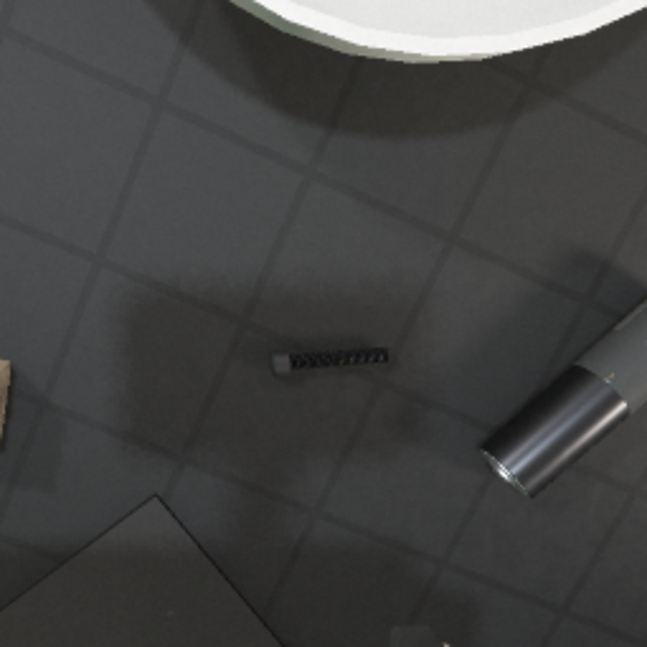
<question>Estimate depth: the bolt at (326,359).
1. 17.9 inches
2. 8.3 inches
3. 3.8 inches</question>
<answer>2.</answer>
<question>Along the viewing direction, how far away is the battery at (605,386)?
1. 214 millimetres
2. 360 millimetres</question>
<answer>1.</answer>
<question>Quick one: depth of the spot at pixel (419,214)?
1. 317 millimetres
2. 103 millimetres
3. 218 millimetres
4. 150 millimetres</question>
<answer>3.</answer>
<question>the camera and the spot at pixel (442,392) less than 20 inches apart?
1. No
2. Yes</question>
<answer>2.</answer>
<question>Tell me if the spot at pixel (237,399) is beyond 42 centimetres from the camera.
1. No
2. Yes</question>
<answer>1.</answer>
